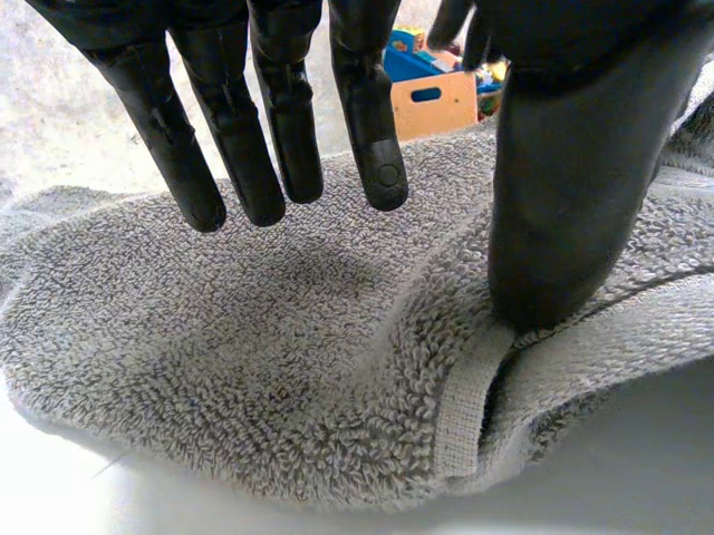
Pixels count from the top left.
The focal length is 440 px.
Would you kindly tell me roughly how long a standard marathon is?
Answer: A standard marathon is about 42.2 kilometres long.
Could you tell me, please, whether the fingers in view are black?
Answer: Yes, the fingers are black.
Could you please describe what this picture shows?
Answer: A black robotic hand reaches over a grey terry cloth on a white surface, with an orange box and some colourful items in the background.
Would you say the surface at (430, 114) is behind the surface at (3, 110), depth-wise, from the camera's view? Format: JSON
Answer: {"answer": true}
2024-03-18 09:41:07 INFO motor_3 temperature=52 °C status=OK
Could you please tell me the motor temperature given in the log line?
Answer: 52 °C
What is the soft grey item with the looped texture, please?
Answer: A grey terry towel
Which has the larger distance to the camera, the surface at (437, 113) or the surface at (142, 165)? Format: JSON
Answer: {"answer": "surface at (437, 113)"}
